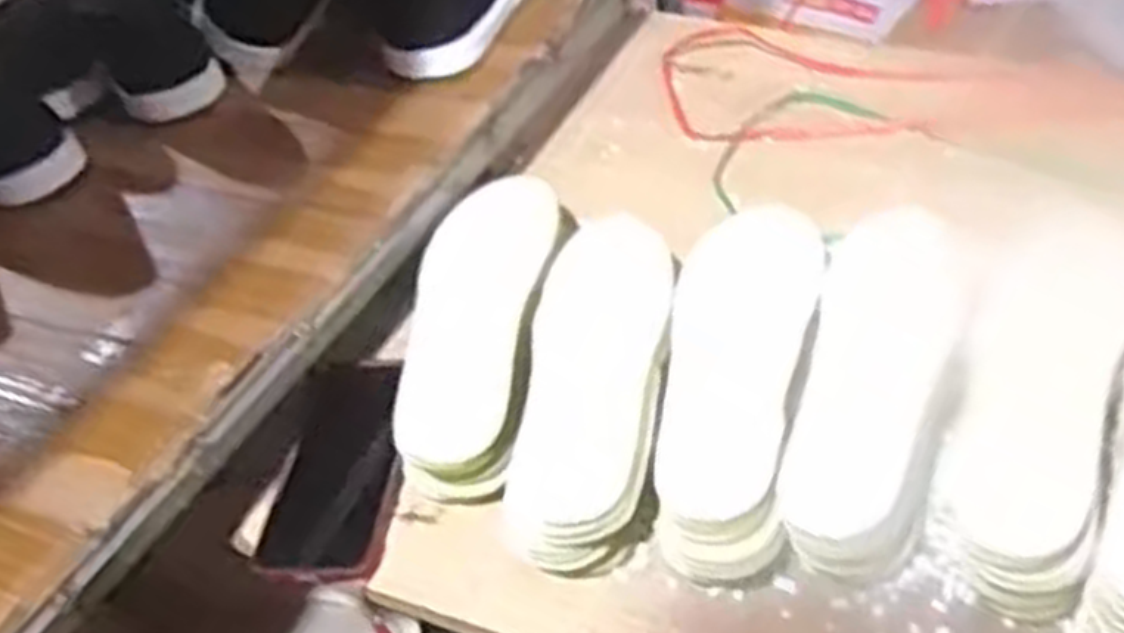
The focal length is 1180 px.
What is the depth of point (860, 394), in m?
0.692
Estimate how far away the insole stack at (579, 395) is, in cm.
73.9
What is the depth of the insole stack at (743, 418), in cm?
73.5
